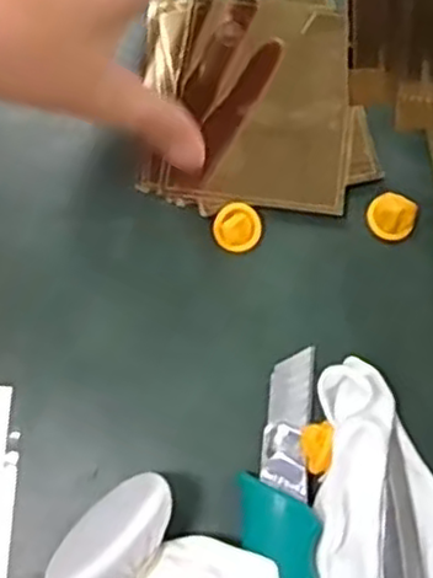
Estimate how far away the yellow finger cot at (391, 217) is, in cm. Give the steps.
Opposite edges: (365, 216), (418, 216)
Actual size ≈ 2.3 cm
Size in the image = 418 - 365 = 53 px
Focal length ≈ 800 px
Distance from the camera = focal length · actual size / size in the image = 800 · 2.3 / 53 = 34.7 cm
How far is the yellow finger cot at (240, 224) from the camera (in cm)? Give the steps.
Opposite edges: (237, 201), (237, 253)
Actual size ≈ 2.2 cm
Size in the image = 253 - 201 = 52 px
Distance from the camera = focal length · actual size / size in the image = 800 · 2.2 / 52 = 33.8 cm
